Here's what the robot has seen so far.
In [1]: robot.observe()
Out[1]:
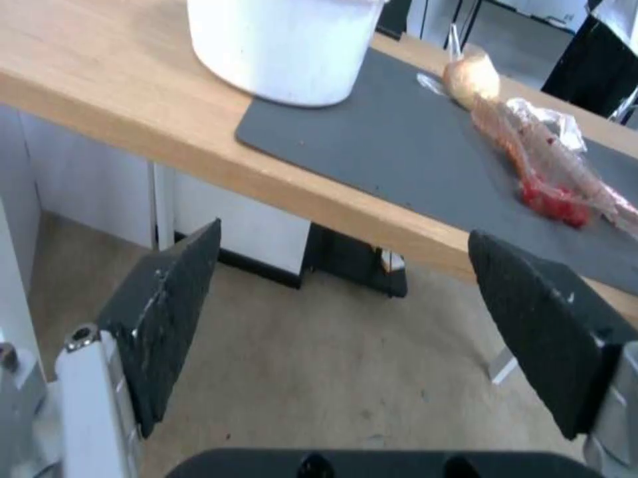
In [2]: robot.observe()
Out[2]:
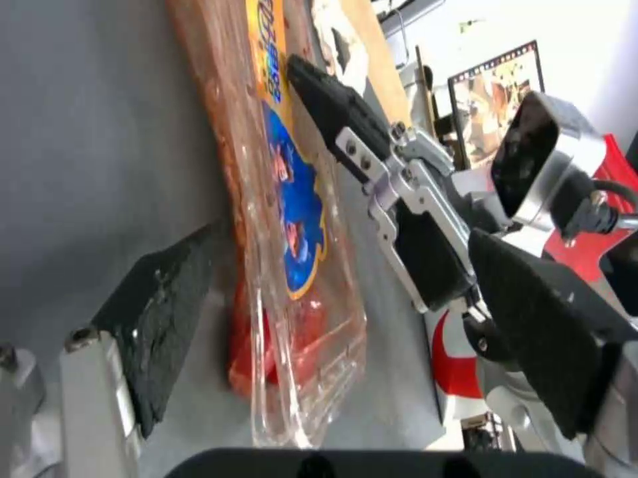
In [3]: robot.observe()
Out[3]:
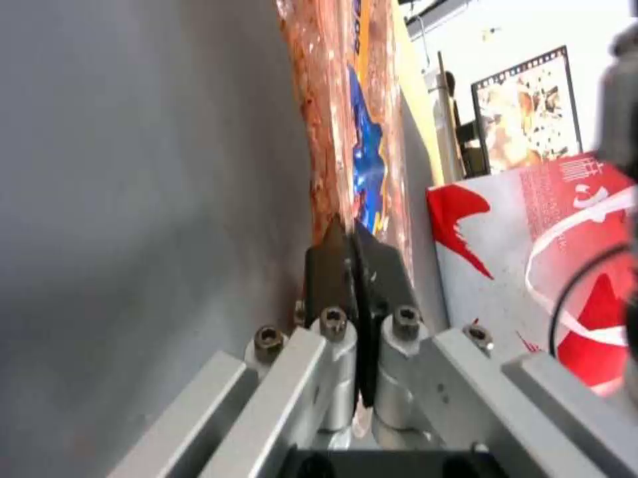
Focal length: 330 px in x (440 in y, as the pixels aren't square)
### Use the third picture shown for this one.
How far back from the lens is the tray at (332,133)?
13.7 cm

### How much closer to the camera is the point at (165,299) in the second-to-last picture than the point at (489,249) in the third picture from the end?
2.2 cm

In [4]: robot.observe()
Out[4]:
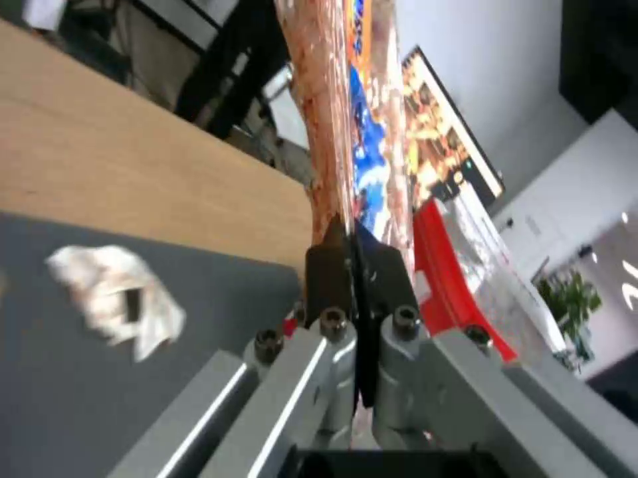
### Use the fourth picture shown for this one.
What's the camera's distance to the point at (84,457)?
26.0 cm

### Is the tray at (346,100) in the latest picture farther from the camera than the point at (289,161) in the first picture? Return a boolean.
false

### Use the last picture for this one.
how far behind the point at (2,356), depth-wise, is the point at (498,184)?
111.3 cm

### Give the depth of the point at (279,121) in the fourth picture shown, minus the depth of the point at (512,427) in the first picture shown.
104.4 cm

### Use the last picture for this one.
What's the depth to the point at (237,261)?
53.7 cm

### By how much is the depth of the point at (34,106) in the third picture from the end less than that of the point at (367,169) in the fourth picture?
6.6 cm

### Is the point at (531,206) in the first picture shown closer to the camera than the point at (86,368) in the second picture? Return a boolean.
false

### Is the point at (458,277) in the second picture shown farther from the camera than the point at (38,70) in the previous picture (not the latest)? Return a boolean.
true

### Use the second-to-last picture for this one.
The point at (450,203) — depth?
50.2 cm

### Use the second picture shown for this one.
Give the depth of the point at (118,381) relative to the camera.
6.9 cm

